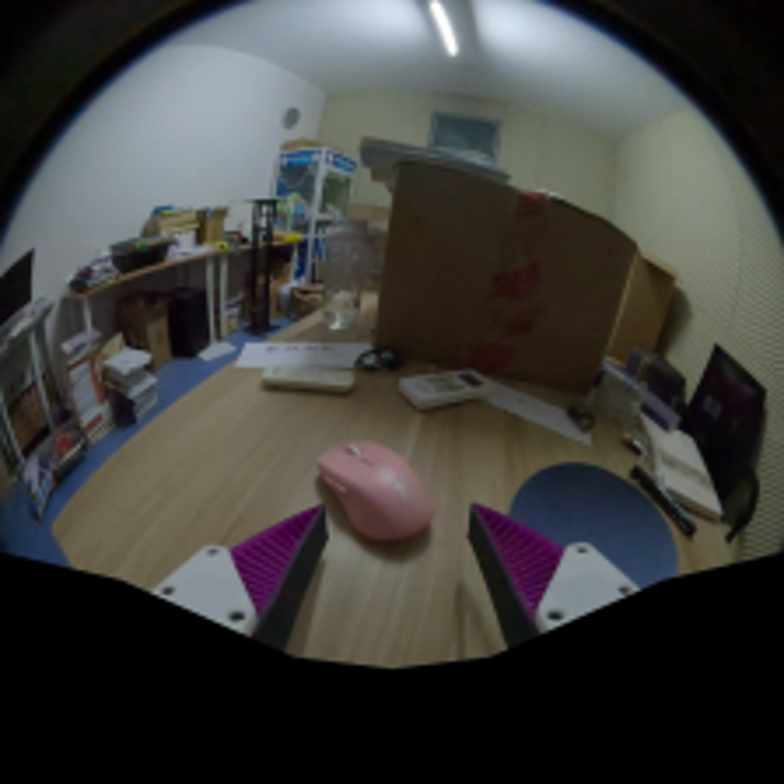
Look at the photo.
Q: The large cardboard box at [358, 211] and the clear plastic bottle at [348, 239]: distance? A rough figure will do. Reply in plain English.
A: A string stretched from the large cardboard box at [358, 211] to the clear plastic bottle at [348, 239] would measure 115 inches.
